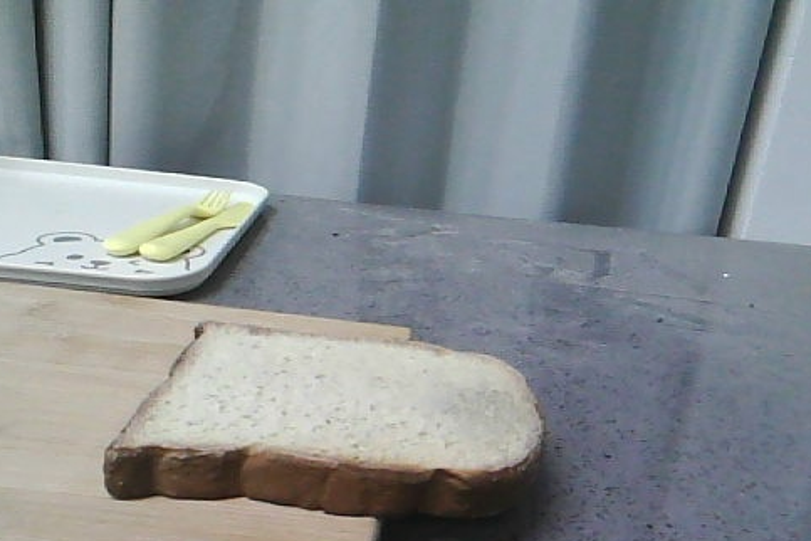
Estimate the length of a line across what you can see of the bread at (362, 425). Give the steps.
True size ≈ 13.6 cm
Edge pixels: (138, 408), (543, 439)
Size in pixels = √((543 − 138)² + (439 − 408)²) = 406 px
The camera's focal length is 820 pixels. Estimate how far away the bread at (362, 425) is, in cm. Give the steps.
Distance from the camera = focal length × true size ÷ size in pixels = 820 × 13.6 ÷ 406 = 27.5 cm
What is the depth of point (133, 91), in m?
0.71
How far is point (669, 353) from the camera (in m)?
0.46
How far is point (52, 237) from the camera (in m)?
0.53
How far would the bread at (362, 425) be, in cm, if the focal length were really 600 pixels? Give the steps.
Distance from the camera = focal length × true size ÷ size in pixels = 600 × 13.6 ÷ 406 = 20.1 cm
